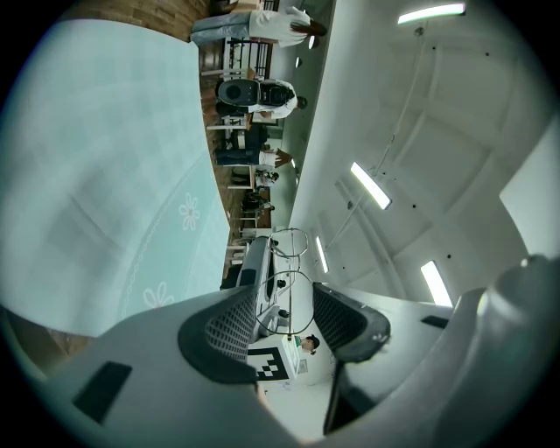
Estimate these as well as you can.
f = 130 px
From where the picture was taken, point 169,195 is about 1.1 ft away.
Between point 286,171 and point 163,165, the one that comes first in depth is point 163,165.
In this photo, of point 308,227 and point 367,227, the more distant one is point 308,227.
